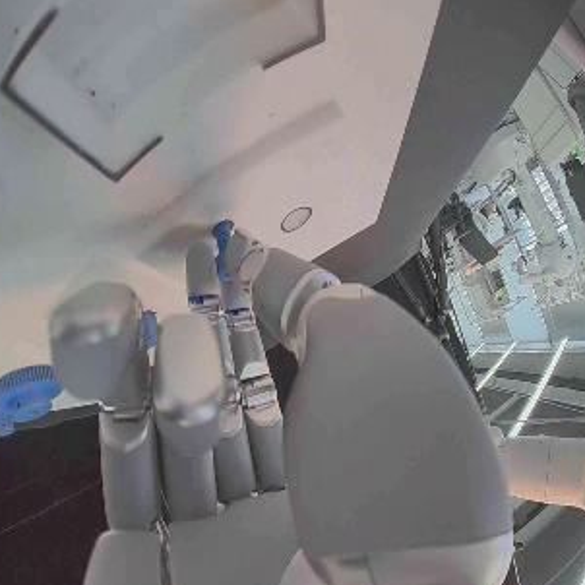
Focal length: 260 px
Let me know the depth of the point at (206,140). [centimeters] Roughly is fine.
9 cm.
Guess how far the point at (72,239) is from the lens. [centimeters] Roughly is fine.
9 cm.
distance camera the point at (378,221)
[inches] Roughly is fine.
11 in.
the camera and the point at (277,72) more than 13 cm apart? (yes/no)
No.
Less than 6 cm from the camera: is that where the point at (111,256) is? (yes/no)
No.
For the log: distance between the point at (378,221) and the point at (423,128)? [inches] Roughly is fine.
5 in.
